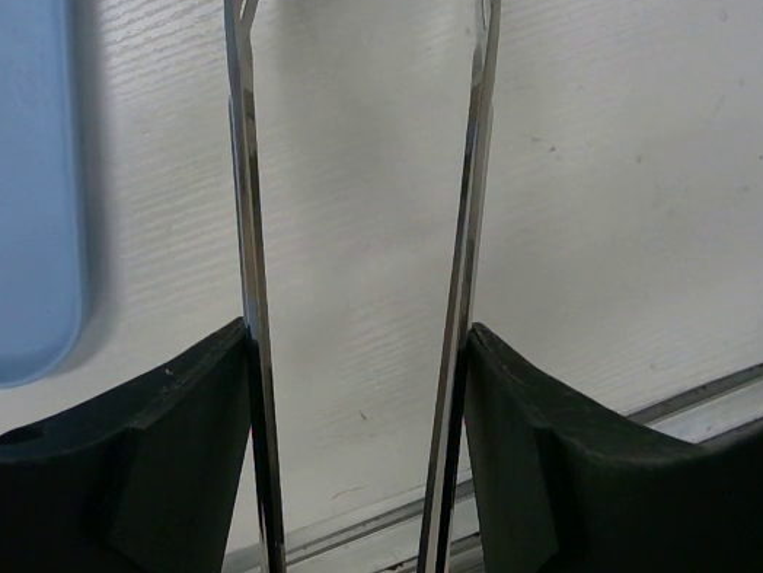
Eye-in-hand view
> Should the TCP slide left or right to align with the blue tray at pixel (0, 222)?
left
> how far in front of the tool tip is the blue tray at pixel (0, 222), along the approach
5.9 cm
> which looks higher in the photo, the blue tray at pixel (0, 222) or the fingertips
the blue tray at pixel (0, 222)
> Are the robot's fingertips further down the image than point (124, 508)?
no
